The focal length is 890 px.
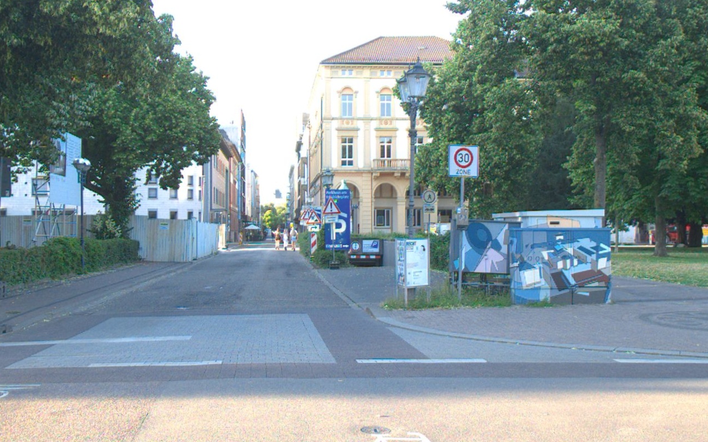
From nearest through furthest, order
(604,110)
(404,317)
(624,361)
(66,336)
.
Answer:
1. (624,361)
2. (66,336)
3. (404,317)
4. (604,110)

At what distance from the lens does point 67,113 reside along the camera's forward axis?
24389mm

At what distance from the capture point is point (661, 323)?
14002 millimetres

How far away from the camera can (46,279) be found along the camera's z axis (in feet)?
83.0

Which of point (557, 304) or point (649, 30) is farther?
point (649, 30)

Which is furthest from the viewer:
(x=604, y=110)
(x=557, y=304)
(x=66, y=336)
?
(x=604, y=110)

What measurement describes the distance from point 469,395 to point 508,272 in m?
10.6

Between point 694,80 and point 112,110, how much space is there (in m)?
23.3

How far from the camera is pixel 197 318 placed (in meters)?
15.7

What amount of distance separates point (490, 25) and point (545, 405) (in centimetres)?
2273

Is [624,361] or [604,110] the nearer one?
[624,361]

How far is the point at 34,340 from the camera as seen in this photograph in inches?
502

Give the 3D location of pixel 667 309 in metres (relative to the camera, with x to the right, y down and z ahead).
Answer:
(5.50, 1.48, 16.03)

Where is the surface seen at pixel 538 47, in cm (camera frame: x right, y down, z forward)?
(573, -515, 2816)

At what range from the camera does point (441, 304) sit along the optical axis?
670 inches

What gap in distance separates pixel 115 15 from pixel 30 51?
280cm

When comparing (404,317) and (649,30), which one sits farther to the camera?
(649,30)

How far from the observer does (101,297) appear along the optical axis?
20.9 metres

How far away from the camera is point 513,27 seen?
98.1 ft

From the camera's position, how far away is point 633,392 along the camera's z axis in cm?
820

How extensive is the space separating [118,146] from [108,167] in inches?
142

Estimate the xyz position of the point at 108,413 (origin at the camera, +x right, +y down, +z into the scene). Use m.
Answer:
(-1.91, 1.44, 6.89)

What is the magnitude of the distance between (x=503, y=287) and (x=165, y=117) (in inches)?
959
